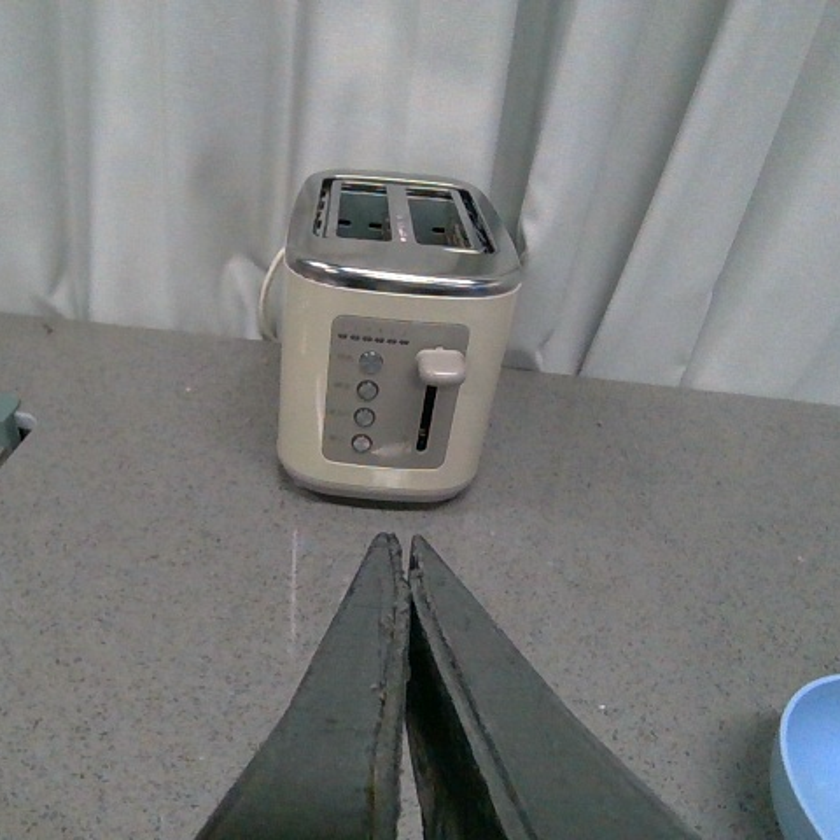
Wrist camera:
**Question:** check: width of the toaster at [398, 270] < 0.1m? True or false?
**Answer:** false

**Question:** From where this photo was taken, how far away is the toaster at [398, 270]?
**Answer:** 0.413m

